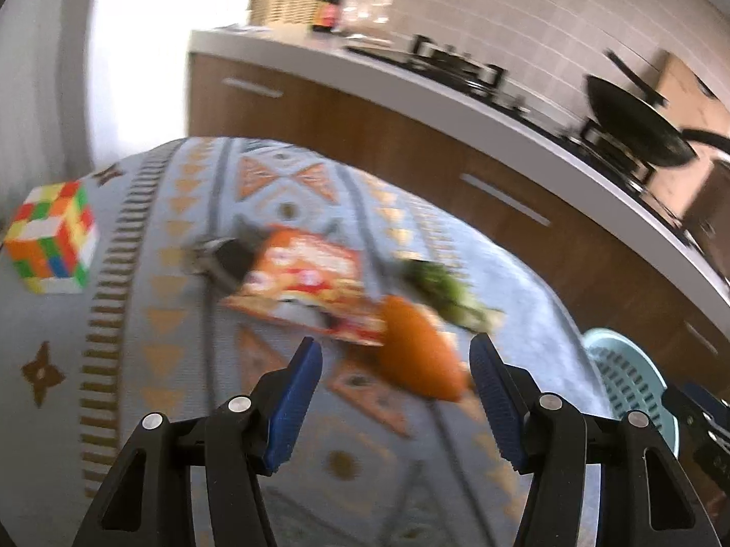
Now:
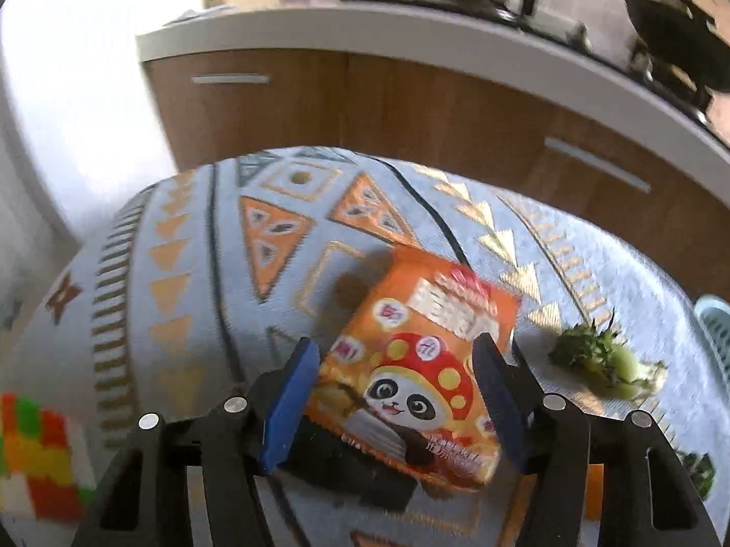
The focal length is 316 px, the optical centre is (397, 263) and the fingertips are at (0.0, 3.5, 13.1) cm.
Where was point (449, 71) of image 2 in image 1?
[407, 117]
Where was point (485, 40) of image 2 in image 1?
[440, 101]
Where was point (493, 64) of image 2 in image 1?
[436, 116]
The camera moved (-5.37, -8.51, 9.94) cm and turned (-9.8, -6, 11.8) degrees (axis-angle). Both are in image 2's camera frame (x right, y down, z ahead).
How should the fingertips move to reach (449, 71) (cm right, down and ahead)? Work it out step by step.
In image 1: (407, 117)
Lens distortion: too large to triangulate
Depth by eye ≈ 26.7 cm
Right of the camera ≈ 5.1 cm
Down from the camera ≈ -19.0 cm
From the fingertips = (right, down, depth) - fingertips = (5.1, -19.0, 26.7) - (0.0, 3.5, 13.1) = (5.1, -22.5, 13.6) cm
Between the fingers? no
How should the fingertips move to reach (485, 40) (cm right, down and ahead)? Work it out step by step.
In image 1: (440, 101)
Lens distortion: too large to triangulate
Depth by eye ≈ 22.6 cm
Right of the camera ≈ 8.0 cm
Down from the camera ≈ -20.3 cm
From the fingertips = (right, down, depth) - fingertips = (8.0, -20.3, 22.6) - (0.0, 3.5, 13.1) = (8.0, -23.8, 9.5) cm
Between the fingers? no
